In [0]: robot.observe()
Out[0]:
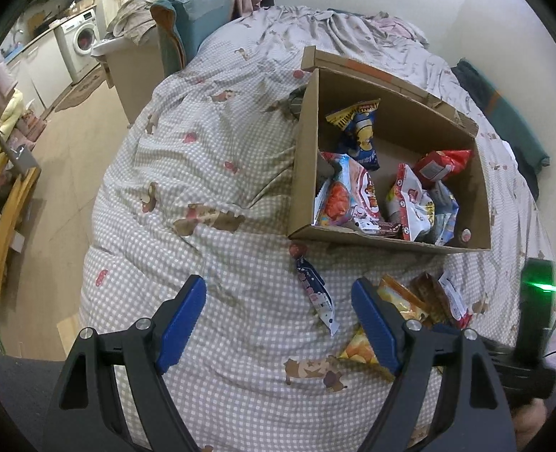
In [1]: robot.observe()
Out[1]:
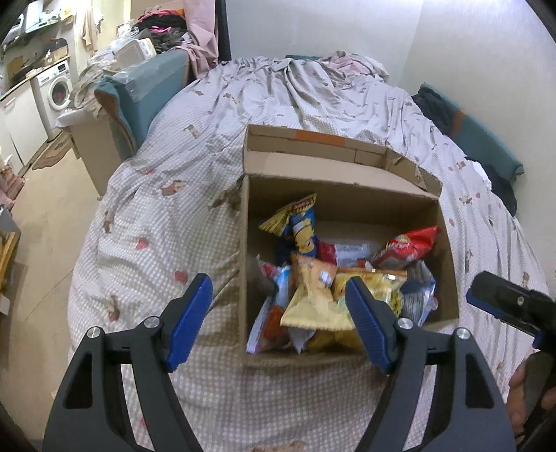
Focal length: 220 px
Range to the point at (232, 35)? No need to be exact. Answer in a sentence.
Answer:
The point at (232, 35) has a depth from the camera of 96 cm.
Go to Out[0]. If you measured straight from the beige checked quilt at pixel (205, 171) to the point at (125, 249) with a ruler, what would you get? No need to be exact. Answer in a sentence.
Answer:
The beige checked quilt at pixel (205, 171) and the point at (125, 249) are 14 cm apart.
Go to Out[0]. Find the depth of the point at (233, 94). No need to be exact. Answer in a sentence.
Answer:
The distance from the camera to the point at (233, 94) is 35 cm.
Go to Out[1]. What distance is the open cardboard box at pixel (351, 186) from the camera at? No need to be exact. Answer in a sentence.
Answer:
The distance from the camera to the open cardboard box at pixel (351, 186) is 24 cm.
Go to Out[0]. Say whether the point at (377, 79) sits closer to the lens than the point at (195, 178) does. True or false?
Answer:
False.
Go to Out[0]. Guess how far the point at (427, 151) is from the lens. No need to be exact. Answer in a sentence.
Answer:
Measured from the camera, the point at (427, 151) is 30 cm away.
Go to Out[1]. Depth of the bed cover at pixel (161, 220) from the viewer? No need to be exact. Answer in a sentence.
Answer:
The bed cover at pixel (161, 220) lies at roughly 32 cm from the camera.
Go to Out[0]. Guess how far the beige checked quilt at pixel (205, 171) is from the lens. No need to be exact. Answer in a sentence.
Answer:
The beige checked quilt at pixel (205, 171) is at a depth of 27 cm.
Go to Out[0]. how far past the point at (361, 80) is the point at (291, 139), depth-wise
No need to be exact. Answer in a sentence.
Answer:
From the camera, the point at (291, 139) is more distant than the point at (361, 80) by 11 cm.
